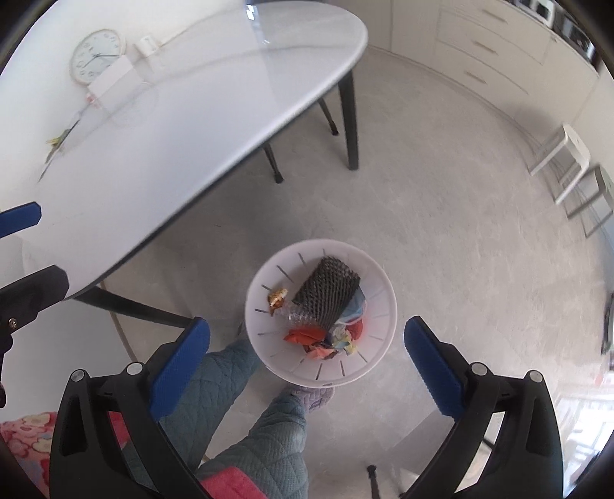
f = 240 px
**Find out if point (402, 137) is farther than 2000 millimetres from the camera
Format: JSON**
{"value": false}

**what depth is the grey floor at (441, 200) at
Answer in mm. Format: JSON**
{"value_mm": 964}

